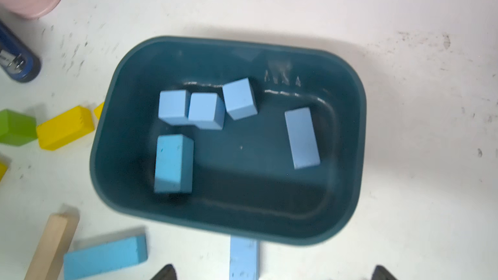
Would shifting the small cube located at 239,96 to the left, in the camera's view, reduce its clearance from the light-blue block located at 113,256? yes
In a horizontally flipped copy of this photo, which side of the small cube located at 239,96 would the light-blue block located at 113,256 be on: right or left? right
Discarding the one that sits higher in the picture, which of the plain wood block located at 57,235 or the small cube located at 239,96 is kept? the plain wood block
